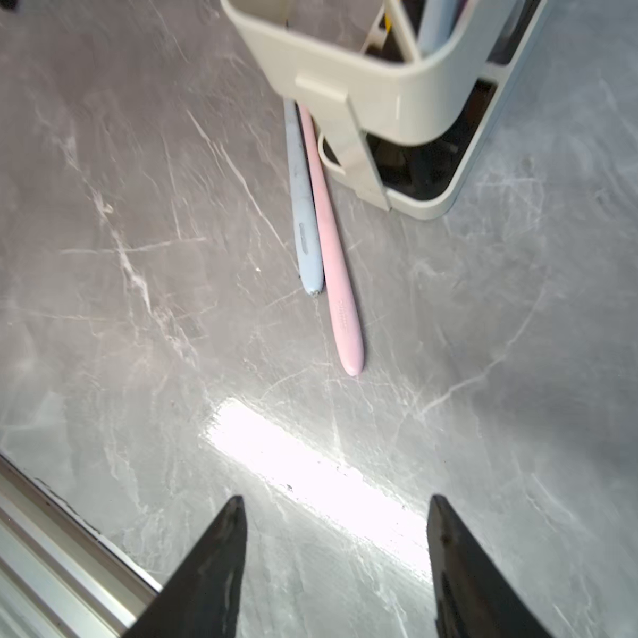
Relative to where the gripper currently aims, the light blue toothbrush at <301, 209> lies 23 mm to the left and 43 mm up.
To line the gripper up with the white toothbrush holder at <367, 83>, it needs to move 8 mm to the right.
Looking down the gripper's axis, the fingertips are behind the pink toothbrush at <336, 263> by 134 mm.
Going by the hand-eye camera, the hand must shift toward the pink toothbrush at <336, 263> up.
Ignoring sideways offset, the white toothbrush holder at <367, 83> is ahead of the fingertips along the tool axis by 57 mm.
The gripper's remaining advance to be level with the light blue toothbrush at <301, 209> is 156 mm.
